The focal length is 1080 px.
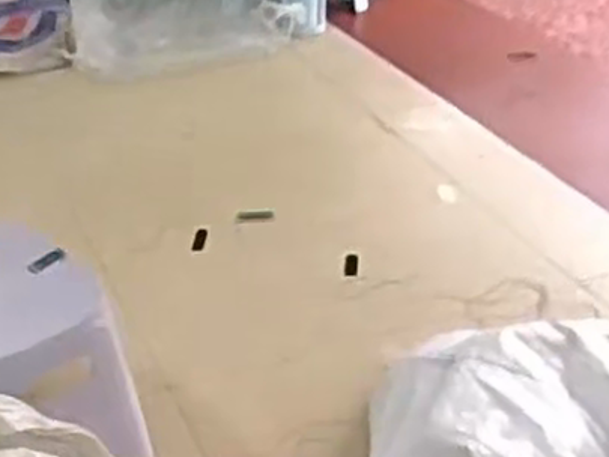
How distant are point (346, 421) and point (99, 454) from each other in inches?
14.58

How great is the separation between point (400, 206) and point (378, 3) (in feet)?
3.201

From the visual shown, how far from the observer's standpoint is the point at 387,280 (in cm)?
163.4

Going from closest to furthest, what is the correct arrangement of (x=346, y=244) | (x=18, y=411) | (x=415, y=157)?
(x=18, y=411)
(x=346, y=244)
(x=415, y=157)

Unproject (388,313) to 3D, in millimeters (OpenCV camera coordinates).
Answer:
(115, 122, 1595)

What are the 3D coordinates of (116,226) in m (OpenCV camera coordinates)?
(-0.307, -0.005, 1.761)

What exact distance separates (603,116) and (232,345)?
3.020 feet

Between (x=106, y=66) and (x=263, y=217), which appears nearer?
(x=263, y=217)

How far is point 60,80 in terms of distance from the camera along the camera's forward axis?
2.382m

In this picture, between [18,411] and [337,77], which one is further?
[337,77]

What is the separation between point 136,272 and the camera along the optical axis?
1.664 m

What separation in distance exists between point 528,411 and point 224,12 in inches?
63.38

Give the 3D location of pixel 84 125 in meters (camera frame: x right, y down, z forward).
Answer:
(-0.450, -0.214, 2.203)

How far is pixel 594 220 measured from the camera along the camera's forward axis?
5.652ft

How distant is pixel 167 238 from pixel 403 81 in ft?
2.299

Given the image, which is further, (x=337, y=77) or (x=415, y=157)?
(x=337, y=77)

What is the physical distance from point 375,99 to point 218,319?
70.7cm

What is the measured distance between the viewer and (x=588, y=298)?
1560mm

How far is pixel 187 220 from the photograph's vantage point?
177.6cm

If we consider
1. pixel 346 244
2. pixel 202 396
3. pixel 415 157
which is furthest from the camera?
pixel 415 157

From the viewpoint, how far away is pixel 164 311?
1.608 metres

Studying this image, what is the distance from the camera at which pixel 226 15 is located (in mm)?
2477

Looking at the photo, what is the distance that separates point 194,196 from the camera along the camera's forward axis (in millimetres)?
1849
